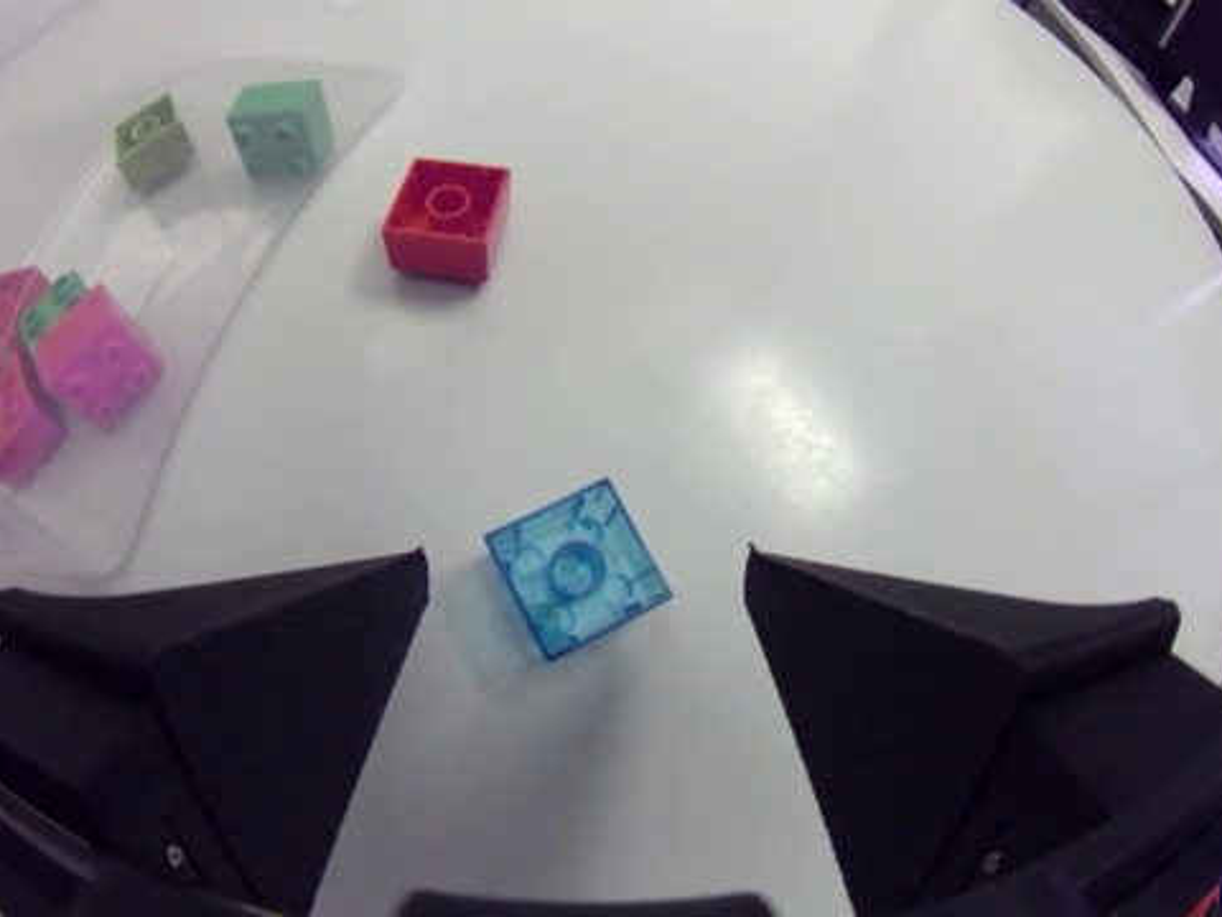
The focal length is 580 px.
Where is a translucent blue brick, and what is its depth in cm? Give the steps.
Pixel: (571, 556)
Edges: (547, 508), (609, 628)
Apparent size = √((609 − 547)² + (628 − 508)²) = 135 px
Actual size ≈ 3.0 cm
Distance from the camera = focal length × actual size ÷ apparent size = 580 × 3.0 ÷ 135 = 12.9 cm
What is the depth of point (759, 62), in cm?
24.4
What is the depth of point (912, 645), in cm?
6.0
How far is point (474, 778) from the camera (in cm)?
12.1
